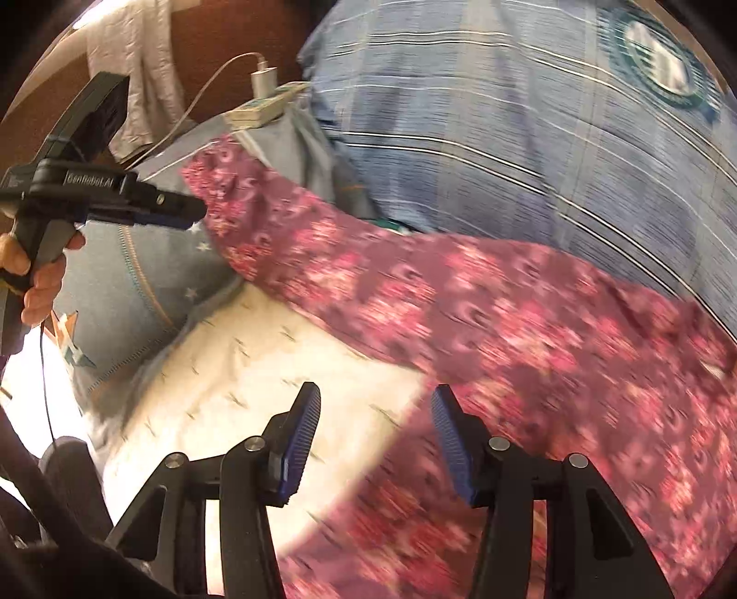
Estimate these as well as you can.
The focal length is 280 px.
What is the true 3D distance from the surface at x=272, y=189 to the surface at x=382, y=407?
27.2 centimeters.
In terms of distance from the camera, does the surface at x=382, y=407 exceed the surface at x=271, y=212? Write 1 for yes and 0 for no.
0
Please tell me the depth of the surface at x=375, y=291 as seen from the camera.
24.1 centimeters.
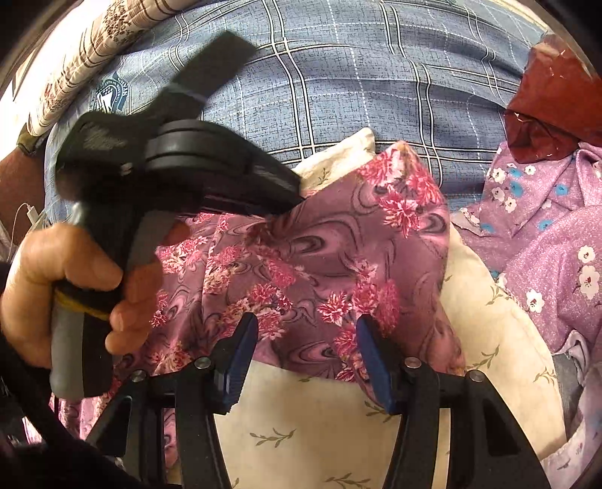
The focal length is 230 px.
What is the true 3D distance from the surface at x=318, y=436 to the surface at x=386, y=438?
4.0 centimeters.
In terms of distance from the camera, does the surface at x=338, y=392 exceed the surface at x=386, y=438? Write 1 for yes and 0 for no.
1
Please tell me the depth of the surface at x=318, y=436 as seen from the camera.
10.3 centimeters.
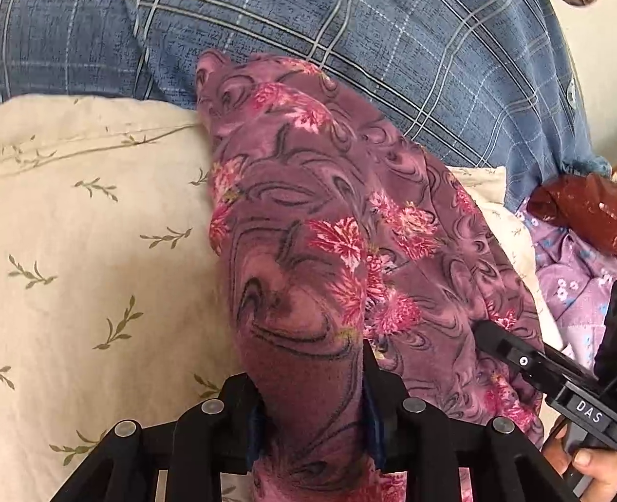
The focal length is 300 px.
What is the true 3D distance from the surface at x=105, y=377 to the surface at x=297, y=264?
8.4 centimeters.
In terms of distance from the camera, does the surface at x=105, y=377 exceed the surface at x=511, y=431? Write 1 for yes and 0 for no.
1
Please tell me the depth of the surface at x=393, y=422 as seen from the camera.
6.9 centimeters.
